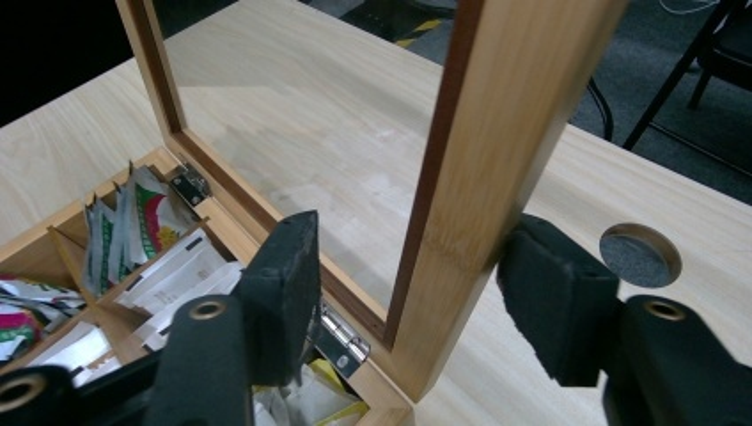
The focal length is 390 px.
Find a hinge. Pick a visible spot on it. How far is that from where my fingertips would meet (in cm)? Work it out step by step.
Where the fingertips would meet: pixel (405, 235), depth ≈ 11.2 cm
Hinge: pixel (343, 347), depth ≈ 17.3 cm
Ahead = object depth − fingertip depth = 17.3 − 11.2 = 6.1 cm
Right of the fingertips ≈ -2.3 cm
Down from the fingertips ≈ 5.4 cm
Total distance = √(ahead² + right² + down²) = √(6.1² + (-2.3)² + 5.4²) = 8.5 cm
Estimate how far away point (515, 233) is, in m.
0.09
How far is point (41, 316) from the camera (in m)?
0.20
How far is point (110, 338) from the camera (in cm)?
18.5
